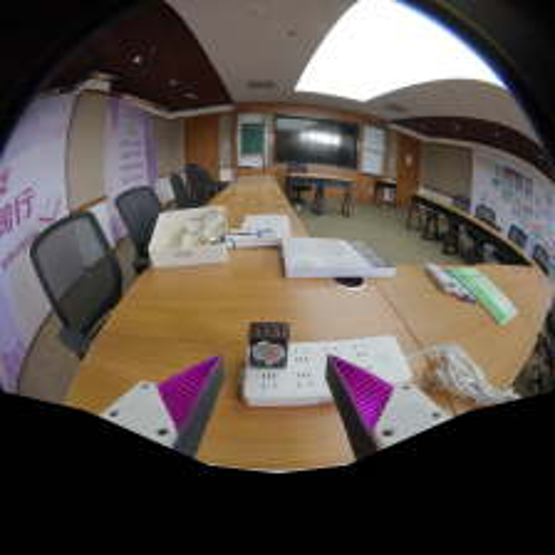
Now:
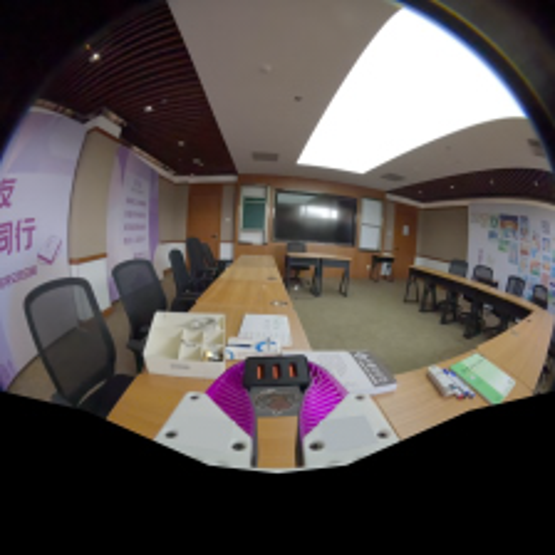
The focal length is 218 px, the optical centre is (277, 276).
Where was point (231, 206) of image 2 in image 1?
[229, 134]
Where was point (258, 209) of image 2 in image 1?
[257, 134]
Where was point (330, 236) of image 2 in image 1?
[332, 160]
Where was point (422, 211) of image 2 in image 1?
[426, 145]
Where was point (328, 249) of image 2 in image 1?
[330, 171]
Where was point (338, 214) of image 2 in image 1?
[339, 139]
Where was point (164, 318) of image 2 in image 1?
[168, 217]
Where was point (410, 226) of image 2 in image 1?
[413, 157]
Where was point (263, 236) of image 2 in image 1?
[263, 160]
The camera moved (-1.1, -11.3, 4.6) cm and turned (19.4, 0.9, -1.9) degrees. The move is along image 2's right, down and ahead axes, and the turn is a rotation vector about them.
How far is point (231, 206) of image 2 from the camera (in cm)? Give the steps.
Match in image 1: (229, 134)
Lens distortion: too large to triangulate
Depth by eye ≈ 535.5 cm
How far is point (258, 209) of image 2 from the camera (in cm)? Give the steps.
Match in image 1: (257, 134)
Lens distortion: too large to triangulate
Depth by eye ≈ 536.6 cm
